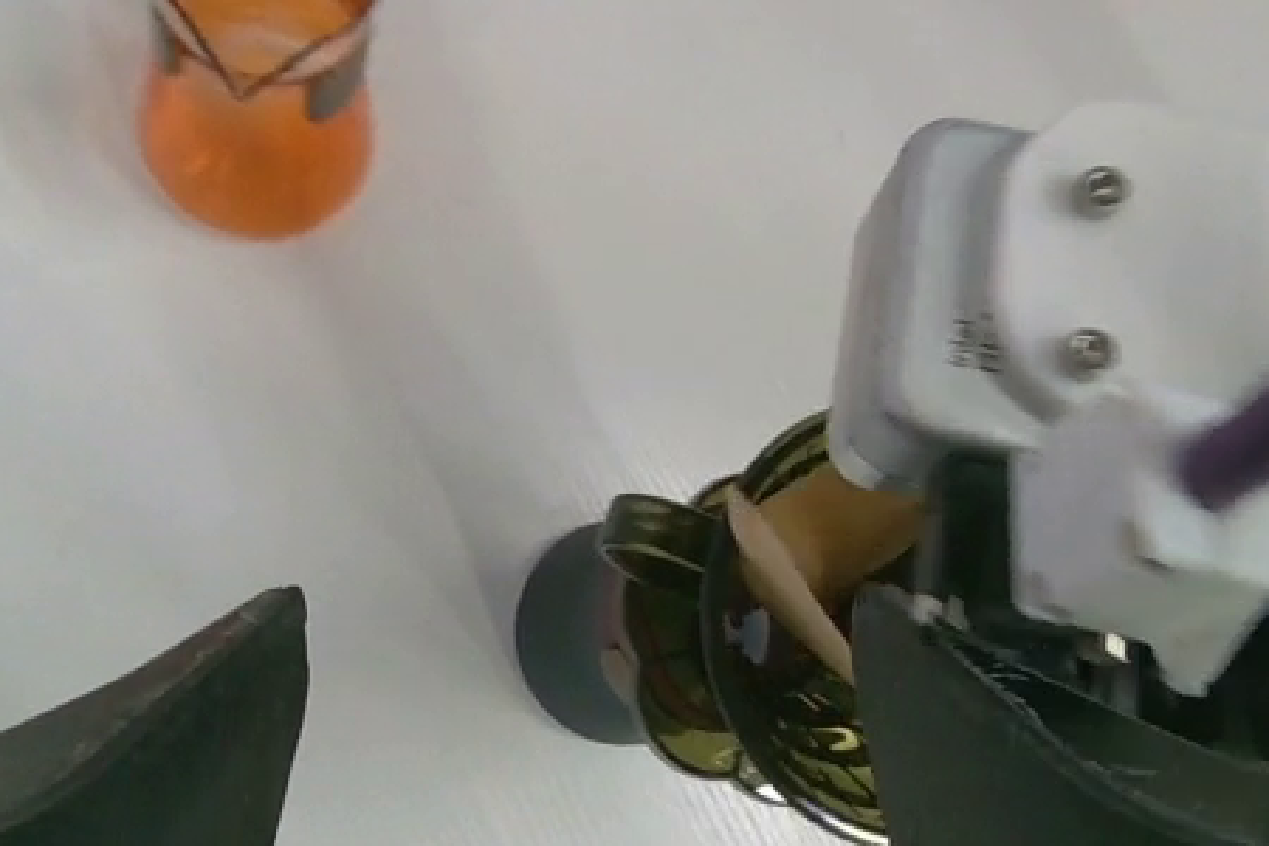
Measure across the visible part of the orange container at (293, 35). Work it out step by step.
True size ~ 6.5 cm
Edges: (156, 35), (370, 35)
Size in pixels = 370 - 156 = 214 px
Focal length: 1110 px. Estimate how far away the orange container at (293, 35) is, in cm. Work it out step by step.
Depth = focal length * true size / size in pixels = 1110 * 6.5 / 214 = 33.7 cm
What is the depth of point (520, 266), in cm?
46.8
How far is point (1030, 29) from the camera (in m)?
0.58
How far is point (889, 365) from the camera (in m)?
0.13
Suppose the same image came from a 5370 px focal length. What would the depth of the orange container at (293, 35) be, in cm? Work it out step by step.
Depth = focal length * true size / size in pixels = 5370 * 6.5 / 214 = 163.1 cm
